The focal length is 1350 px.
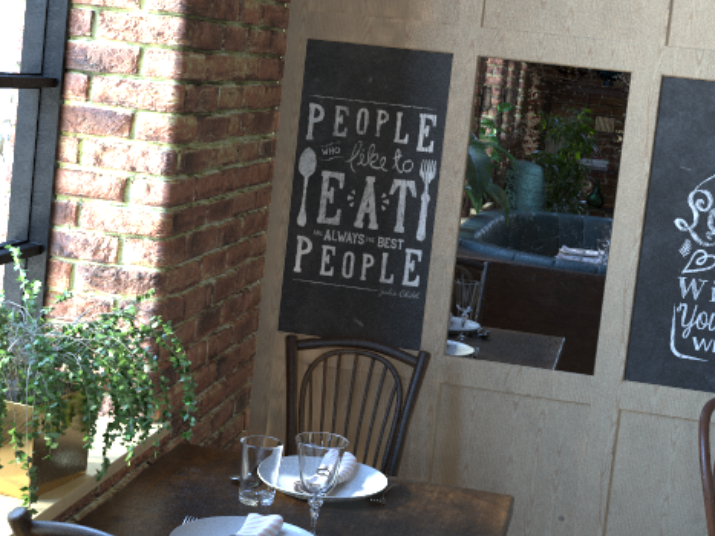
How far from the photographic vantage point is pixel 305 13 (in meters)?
3.43

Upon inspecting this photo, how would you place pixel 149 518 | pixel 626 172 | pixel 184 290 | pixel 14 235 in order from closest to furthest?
pixel 149 518 → pixel 14 235 → pixel 184 290 → pixel 626 172

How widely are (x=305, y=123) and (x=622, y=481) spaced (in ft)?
4.00

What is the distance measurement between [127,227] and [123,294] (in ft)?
0.46

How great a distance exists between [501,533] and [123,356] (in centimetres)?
80

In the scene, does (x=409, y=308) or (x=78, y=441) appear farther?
(x=409, y=308)

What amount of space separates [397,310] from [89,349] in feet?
4.12

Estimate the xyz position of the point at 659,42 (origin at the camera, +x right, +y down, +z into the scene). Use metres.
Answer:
(0.74, -0.55, 3.26)

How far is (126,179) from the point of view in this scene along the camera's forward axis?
275 centimetres

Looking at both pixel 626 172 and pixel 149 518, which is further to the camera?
pixel 626 172

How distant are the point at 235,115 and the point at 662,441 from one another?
4.41 feet

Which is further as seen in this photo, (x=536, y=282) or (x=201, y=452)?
(x=536, y=282)

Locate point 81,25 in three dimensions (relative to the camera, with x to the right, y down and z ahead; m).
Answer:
(-0.56, -0.49, 2.72)

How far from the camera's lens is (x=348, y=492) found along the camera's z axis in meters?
2.78

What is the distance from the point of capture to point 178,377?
2.96 meters

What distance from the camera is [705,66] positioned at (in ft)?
10.6

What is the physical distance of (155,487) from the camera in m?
2.70

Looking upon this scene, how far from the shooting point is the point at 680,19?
325 centimetres

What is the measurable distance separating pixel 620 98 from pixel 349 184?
720 mm

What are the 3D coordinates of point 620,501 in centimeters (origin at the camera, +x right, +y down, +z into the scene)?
(67, 59, 344)

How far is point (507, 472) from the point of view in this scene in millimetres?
3485

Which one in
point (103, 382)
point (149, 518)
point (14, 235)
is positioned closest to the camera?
point (103, 382)

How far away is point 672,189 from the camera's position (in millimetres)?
3306
